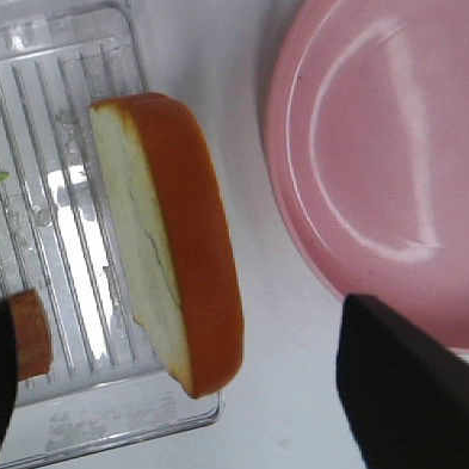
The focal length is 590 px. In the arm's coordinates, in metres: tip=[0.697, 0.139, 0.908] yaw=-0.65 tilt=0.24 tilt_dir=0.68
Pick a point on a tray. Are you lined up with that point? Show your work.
Tray: at (23, 63)
Spot straight below the gripper: (162, 273)
Error right in the picture ≈ -0.062 m
Error up in the picture ≈ 0.067 m
Picture right, in the arm's axes = (cos(yaw), sin(yaw)) = (cos(-0.65), sin(-0.65)) = (0.796, -0.605)
Picture up, in the arm's axes = (-sin(yaw), cos(yaw)) = (0.605, 0.796)
Move = error right · picture right + error up · picture up = -0.062 · (0.796, -0.605) + 0.067 · (0.605, 0.796) = (-0.009, 0.091) m
Target = tip + move = (0.697, 0.139) + (-0.009, 0.091) = (0.688, 0.230) m
Length of the move = √((-0.009)² + 0.091²) = 0.091 m
Lined up (within 0.02 m)? 0.091 ≥ 0.02, so no
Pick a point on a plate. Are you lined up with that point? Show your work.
Plate: at (412, 117)
Spot straight below the gripper: (162, 273)
Error right in the picture ≈ 0.132 m
Error up in the picture ≈ 0.044 m
Picture right, in the arm's axes = (cos(yaw), sin(yaw)) = (cos(-0.65), sin(-0.65)) = (0.796, -0.605)
Picture up, in the arm's axes = (-sin(yaw), cos(yaw)) = (0.605, 0.796)
Move = error right · picture right + error up · picture up = 0.132 · (0.796, -0.605) + 0.044 · (0.605, 0.796) = (0.132, -0.045) m
Target = tip + move = (0.697, 0.139) + (0.132, -0.045) = (0.829, 0.094) m
Length of the move = √(0.132² + (-0.045)²) = 0.139 m
Lined up (within 0.02 m)? 0.139 ≥ 0.02, so no
